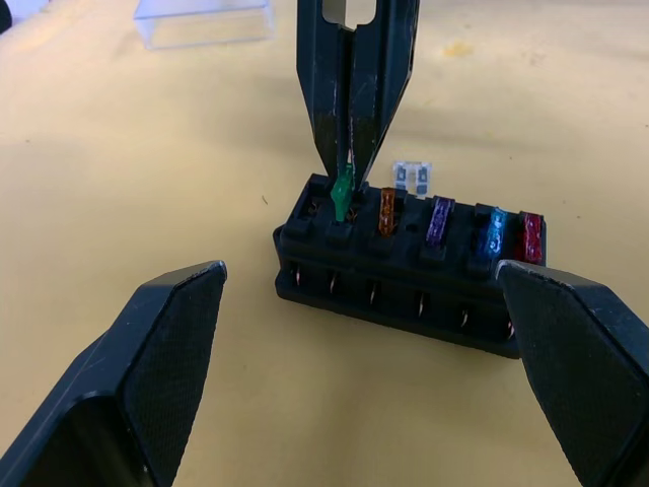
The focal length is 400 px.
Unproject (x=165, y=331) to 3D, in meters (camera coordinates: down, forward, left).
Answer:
(0.014, 0.067, 0.027)

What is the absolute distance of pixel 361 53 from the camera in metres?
0.111

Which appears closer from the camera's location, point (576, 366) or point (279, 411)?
point (576, 366)

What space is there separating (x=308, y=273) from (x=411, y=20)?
0.089 metres

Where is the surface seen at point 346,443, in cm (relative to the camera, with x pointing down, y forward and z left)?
(6.1, 12.3, -0.7)

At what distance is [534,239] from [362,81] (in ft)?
0.253

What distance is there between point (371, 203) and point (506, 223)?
0.048 metres

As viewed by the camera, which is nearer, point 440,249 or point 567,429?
point 567,429

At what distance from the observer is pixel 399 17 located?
0.106 meters

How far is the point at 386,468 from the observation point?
0.116m

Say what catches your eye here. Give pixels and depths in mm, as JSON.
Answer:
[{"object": "pale grey fuse", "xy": [413, 178], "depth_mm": 191}]

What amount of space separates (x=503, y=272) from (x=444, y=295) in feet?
0.129

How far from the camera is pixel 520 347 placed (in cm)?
9.3

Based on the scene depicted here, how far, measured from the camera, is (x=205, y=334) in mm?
86

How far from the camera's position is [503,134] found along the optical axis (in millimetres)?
209

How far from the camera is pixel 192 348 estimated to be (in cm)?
7.7

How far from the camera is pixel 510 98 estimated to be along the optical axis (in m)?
0.229
